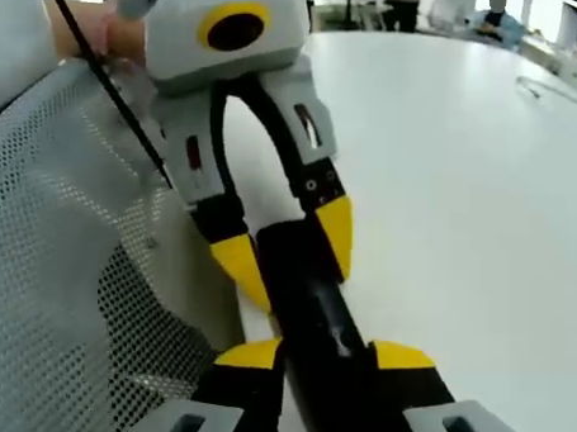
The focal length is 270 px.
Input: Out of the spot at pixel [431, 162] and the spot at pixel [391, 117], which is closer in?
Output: spot at pixel [431, 162]
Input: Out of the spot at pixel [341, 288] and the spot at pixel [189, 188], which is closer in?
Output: spot at pixel [189, 188]
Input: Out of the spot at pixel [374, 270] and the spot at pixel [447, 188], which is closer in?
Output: spot at pixel [374, 270]
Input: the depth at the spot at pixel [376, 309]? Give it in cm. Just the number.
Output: 14.1
